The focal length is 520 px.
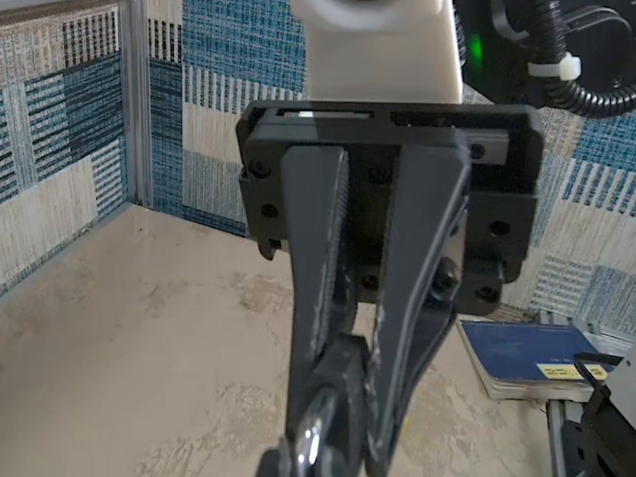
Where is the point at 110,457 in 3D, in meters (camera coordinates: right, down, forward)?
(-0.214, 0.207, 0.551)

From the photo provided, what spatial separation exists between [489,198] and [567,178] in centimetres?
62.3

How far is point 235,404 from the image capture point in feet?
2.042

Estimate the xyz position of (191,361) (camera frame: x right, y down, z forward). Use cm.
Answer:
(-16.1, 14.1, 66.5)

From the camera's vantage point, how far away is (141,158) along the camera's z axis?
3.059 ft

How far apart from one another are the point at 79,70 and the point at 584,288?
82.7 cm

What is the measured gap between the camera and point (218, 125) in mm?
872

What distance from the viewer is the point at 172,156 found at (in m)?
0.932

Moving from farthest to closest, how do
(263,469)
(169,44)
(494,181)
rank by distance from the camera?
1. (169,44)
2. (494,181)
3. (263,469)

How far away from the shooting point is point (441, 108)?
0.172 metres

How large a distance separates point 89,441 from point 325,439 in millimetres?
539

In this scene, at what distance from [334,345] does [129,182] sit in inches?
35.33

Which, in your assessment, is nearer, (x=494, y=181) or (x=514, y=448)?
(x=494, y=181)

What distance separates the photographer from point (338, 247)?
0.492 feet

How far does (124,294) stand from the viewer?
29.21 inches

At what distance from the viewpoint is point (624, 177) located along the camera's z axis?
0.707m

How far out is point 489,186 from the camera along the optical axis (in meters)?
0.182

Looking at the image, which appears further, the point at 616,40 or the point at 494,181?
the point at 616,40

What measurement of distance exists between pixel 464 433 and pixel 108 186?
0.669 metres

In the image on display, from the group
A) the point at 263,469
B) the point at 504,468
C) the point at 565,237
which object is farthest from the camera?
the point at 565,237

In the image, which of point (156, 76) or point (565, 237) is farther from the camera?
point (156, 76)

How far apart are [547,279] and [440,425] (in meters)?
0.312

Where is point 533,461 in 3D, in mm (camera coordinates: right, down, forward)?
(243, 233, 619)
